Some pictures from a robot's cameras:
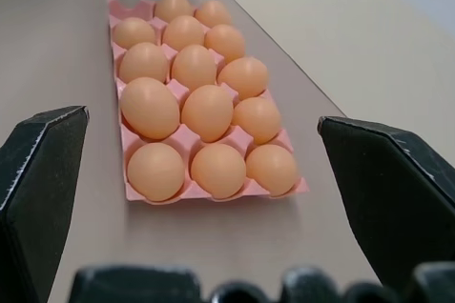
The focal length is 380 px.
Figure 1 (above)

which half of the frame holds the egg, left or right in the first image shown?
left
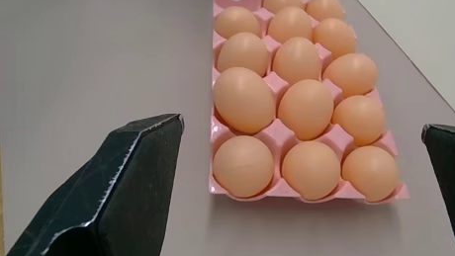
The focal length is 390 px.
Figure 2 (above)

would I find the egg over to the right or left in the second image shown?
right
